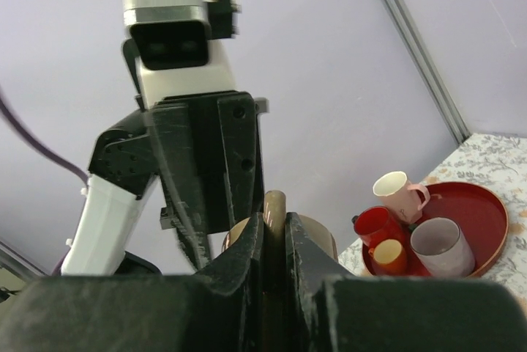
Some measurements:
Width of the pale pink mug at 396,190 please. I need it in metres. 0.076 metres
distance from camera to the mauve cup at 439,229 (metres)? 0.590 metres
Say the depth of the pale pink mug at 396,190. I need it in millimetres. 709 millimetres
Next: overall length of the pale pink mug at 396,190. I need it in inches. 4.7 inches
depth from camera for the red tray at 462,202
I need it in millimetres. 698 millimetres
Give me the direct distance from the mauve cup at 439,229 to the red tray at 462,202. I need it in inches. 6.3 inches
